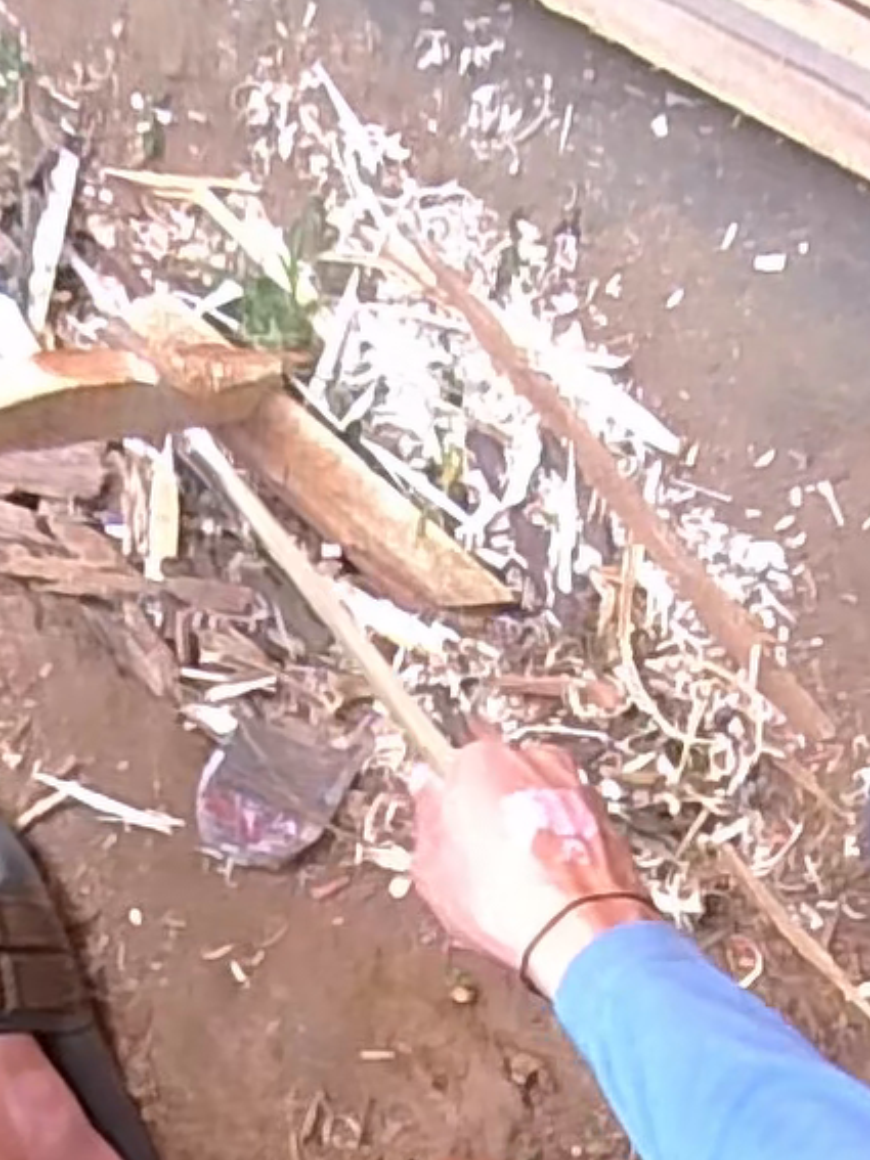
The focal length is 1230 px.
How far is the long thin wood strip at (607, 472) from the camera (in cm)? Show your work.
Endpoints: (396, 232), (831, 738)
True size: about 39.2 cm
Apparent size = sqrt((831 - 396)^2 + (738 - 232)^2) = 667 px
Depth = focal length * true size / apparent size = 1230 * 39.2 / 667 = 72.3 cm
